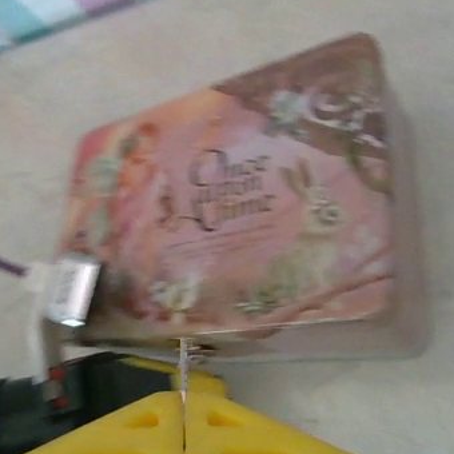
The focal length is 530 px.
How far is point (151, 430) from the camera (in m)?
0.077
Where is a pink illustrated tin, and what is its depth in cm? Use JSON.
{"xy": [245, 211], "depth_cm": 30.8}
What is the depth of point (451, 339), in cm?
29.5
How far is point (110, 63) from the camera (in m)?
0.626
